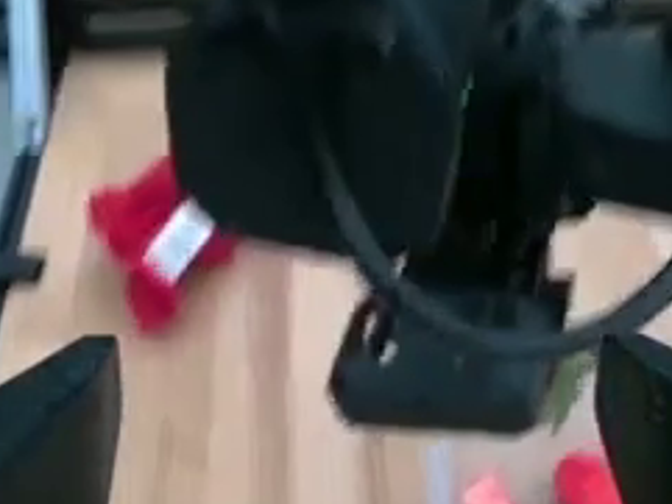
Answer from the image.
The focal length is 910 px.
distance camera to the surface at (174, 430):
51.0 centimeters
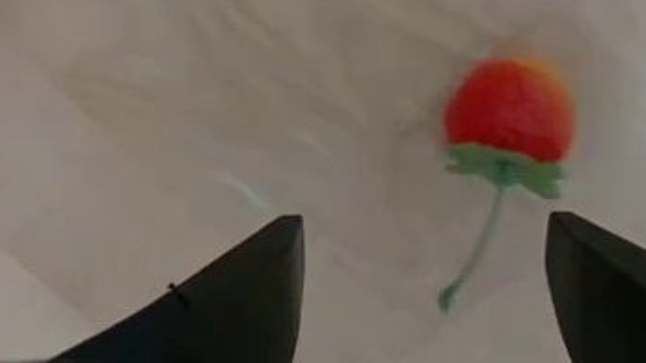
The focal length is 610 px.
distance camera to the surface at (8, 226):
16.4 centimeters
